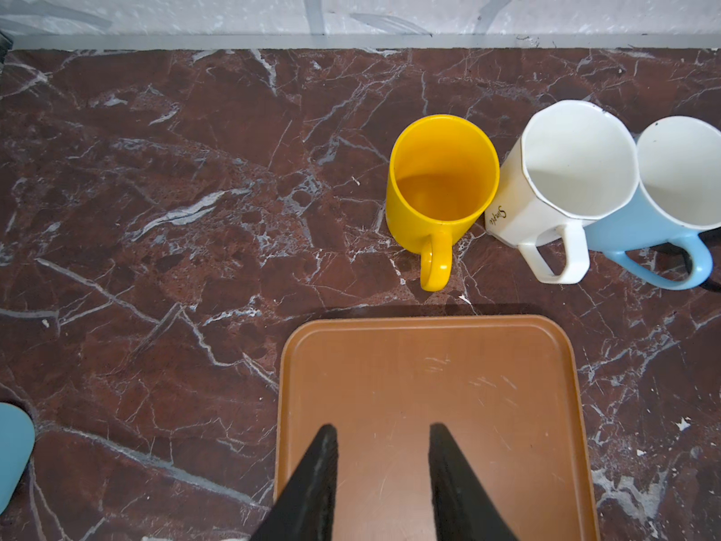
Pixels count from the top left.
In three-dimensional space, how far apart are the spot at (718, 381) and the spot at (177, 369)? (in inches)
20.4
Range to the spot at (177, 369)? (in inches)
11.7
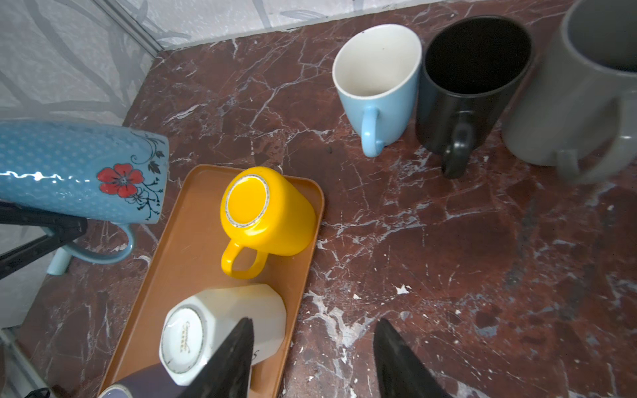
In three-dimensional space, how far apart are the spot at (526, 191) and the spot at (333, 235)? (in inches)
8.1
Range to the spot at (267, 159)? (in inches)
14.3
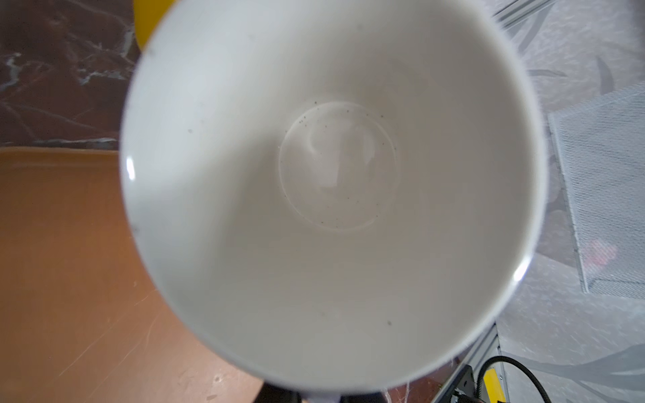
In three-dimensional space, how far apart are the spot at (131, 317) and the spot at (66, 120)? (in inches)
5.8
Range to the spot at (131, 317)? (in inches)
6.9
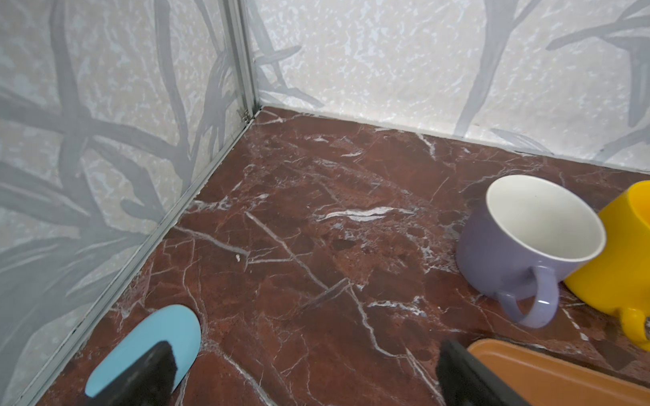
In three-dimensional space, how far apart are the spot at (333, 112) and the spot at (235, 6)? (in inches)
8.8
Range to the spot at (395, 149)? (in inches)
16.9
